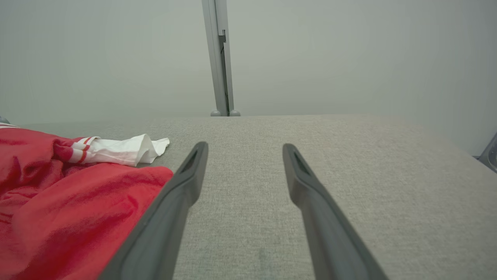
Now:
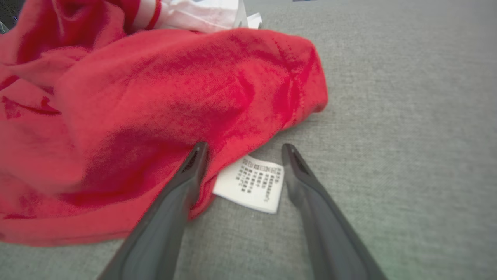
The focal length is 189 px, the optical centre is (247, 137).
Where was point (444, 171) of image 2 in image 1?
[236, 244]
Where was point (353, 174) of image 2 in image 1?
[190, 252]
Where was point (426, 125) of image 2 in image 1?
[235, 217]
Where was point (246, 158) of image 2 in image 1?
hidden
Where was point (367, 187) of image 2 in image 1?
[195, 259]
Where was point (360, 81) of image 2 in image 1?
[212, 190]
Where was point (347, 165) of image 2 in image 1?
[188, 247]
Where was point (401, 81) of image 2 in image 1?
[233, 188]
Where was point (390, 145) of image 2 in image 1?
[214, 231]
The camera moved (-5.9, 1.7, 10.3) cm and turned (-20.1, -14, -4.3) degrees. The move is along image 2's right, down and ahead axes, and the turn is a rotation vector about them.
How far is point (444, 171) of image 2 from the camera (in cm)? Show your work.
In image 1: (236, 244)
Lens distortion: too large to triangulate
Depth by eye: about 7.9 cm
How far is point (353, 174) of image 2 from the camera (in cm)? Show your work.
In image 1: (190, 252)
Lens distortion: small
With the camera's turn undone = (190, 252) rotated by (20.1, 14, 4.3) degrees = (237, 169)
Shift in x = 237 - 353 = -116 px
Pixels from centre = 237 - 247 = -10 px
Depth = (focal length * move right - pixels from centre * move ahead) / shift = (189 * (-5.9) - (-10) * 10.3) / (-116) = (-1115.1 - (-103)) / (-116) = -1012.1 / (-116) = 8.7 cm
